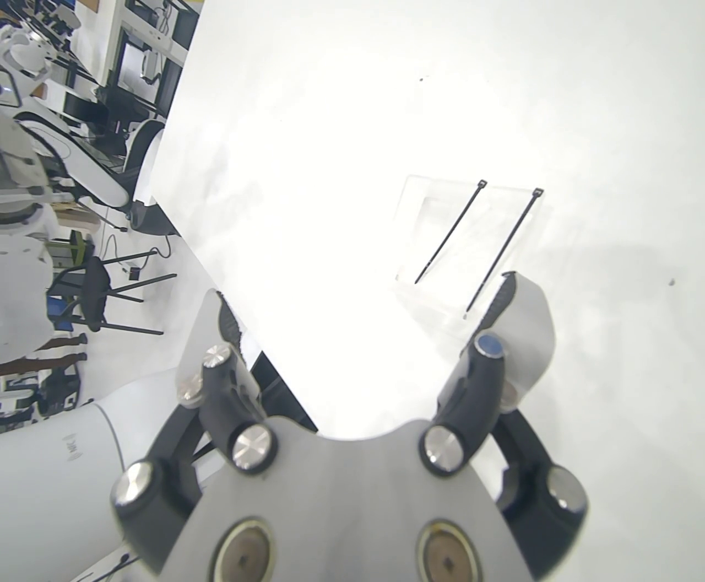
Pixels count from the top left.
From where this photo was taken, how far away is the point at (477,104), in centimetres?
It's 21 centimetres away.
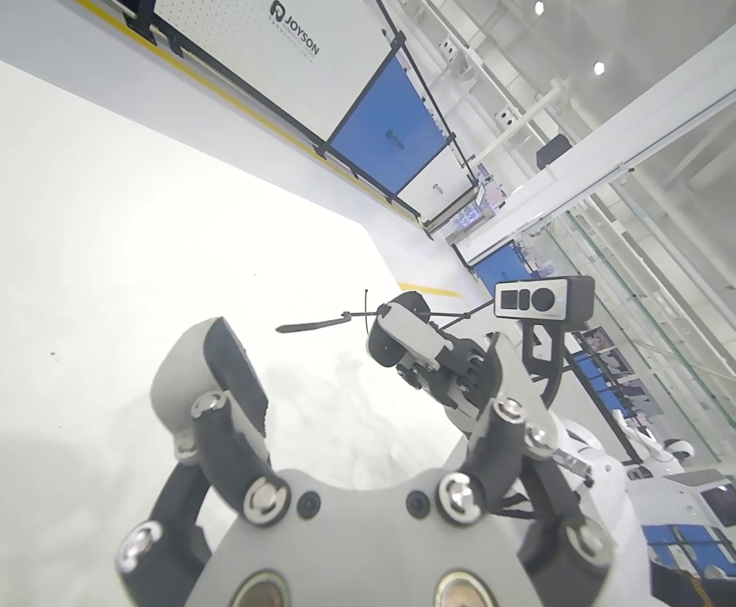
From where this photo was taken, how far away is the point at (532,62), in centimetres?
It's 370 centimetres away.
